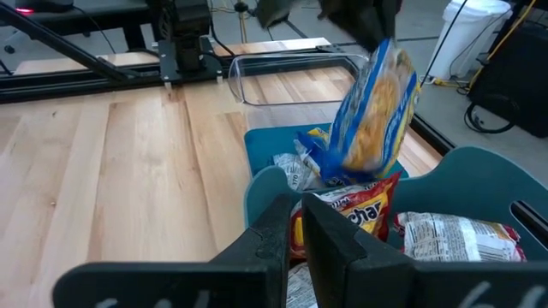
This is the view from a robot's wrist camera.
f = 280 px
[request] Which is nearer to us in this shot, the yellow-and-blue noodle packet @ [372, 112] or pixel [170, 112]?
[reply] yellow-and-blue noodle packet @ [372, 112]
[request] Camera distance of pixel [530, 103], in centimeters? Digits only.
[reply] 174.5
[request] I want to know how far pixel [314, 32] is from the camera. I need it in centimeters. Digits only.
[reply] 307.1
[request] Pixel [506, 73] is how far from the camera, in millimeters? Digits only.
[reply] 1799
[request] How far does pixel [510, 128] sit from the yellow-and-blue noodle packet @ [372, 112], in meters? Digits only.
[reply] 2.135
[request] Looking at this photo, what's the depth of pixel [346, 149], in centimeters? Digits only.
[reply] 28.4
